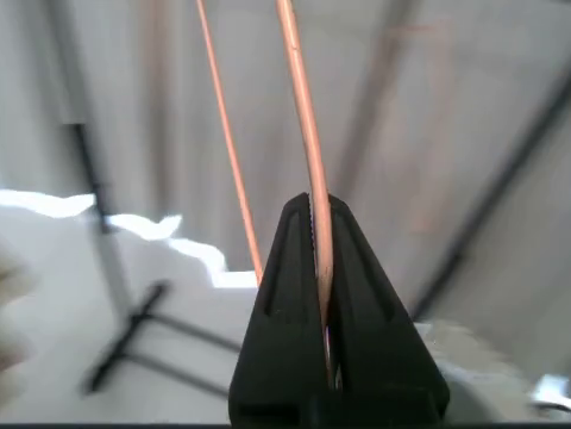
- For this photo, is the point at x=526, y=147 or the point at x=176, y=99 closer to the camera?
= point at x=526, y=147
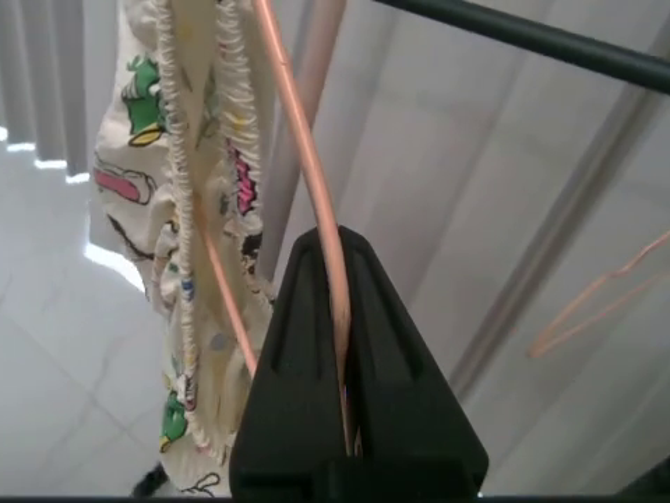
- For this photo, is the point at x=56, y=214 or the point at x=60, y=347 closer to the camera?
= point at x=60, y=347
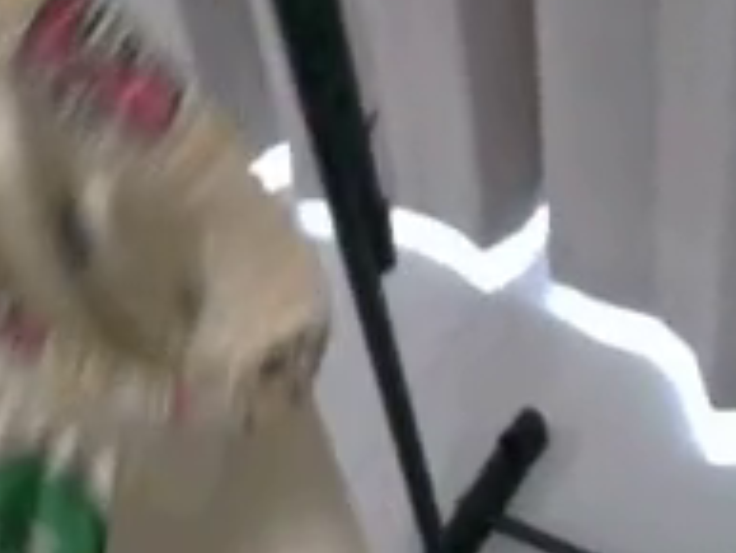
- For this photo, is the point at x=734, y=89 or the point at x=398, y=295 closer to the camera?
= point at x=734, y=89
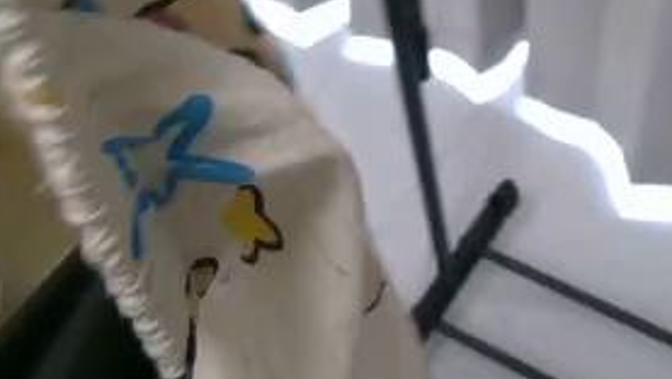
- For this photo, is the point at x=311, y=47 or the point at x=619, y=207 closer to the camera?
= point at x=619, y=207
